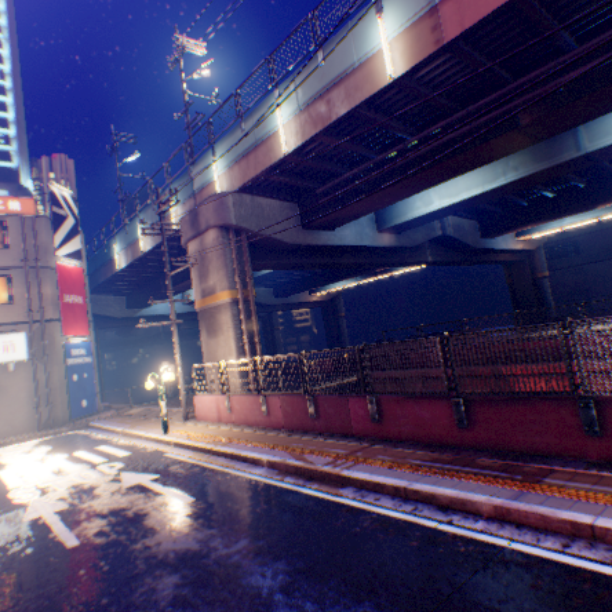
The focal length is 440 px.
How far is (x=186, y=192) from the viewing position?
2227 centimetres

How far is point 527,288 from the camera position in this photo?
127ft

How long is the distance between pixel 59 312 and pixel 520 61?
25.0 metres

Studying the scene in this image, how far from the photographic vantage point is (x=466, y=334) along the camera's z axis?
27.6 feet

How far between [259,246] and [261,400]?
8.85 m

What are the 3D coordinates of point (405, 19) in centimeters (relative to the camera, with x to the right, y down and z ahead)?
(269, -773, 1153)

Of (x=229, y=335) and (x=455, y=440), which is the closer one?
(x=455, y=440)

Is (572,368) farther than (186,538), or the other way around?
(572,368)

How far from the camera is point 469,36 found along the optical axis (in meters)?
11.1

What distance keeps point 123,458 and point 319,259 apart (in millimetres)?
13312

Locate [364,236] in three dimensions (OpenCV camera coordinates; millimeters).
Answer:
(3164, -3820, 23650)

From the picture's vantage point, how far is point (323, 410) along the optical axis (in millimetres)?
12035

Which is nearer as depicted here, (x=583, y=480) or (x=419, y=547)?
(x=419, y=547)

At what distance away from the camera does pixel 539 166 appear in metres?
17.6

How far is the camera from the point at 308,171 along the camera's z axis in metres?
18.5

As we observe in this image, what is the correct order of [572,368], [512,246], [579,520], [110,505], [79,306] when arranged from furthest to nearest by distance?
[512,246] > [79,306] > [572,368] > [110,505] > [579,520]

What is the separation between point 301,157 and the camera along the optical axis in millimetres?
16660

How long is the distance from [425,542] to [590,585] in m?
1.90

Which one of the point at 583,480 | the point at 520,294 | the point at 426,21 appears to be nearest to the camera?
the point at 583,480

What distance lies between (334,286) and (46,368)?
108ft

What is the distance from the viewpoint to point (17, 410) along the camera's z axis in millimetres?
23048

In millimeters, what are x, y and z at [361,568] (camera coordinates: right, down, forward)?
(677, 3164, 5482)

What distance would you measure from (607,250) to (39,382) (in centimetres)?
4934
